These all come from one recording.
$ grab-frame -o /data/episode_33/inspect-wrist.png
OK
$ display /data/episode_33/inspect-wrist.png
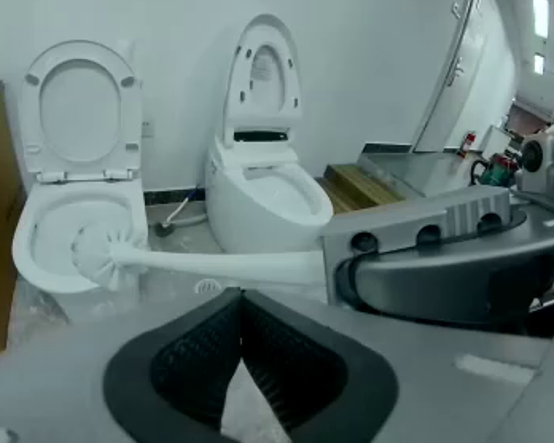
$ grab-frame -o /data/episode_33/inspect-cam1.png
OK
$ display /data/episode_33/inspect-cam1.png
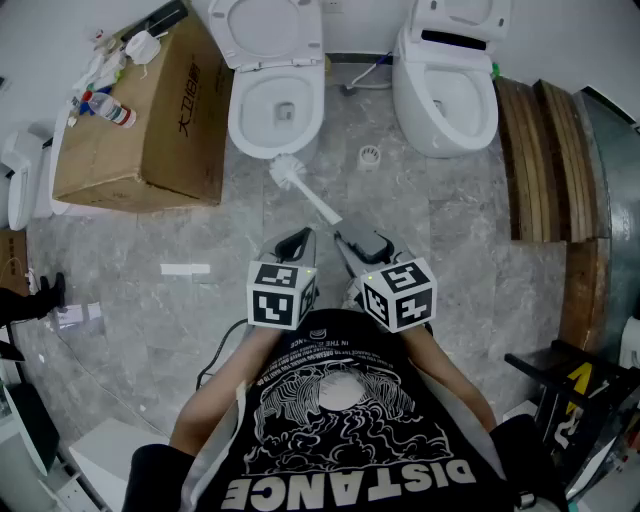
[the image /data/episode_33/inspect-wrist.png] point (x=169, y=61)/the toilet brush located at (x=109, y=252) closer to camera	The toilet brush located at (x=109, y=252).
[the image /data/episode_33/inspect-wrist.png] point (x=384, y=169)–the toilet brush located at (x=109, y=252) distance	2.00 m.
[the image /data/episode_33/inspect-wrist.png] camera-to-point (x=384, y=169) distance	1.86 m.
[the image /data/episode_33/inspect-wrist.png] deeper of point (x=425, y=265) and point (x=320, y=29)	Point (x=320, y=29).
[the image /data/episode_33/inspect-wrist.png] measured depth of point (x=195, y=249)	1.08 m.
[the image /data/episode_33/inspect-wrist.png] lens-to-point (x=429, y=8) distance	1.25 m.
